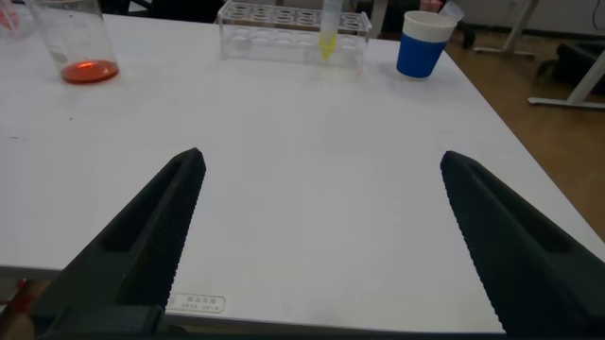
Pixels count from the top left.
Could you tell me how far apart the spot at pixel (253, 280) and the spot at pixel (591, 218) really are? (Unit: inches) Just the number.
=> 67.5
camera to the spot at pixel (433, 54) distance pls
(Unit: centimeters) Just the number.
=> 46.9
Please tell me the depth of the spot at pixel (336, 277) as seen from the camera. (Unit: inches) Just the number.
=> 9.4
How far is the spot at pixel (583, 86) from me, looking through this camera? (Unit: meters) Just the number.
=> 1.939
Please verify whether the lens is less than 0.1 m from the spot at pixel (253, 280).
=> no
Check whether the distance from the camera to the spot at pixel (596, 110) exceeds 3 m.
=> no
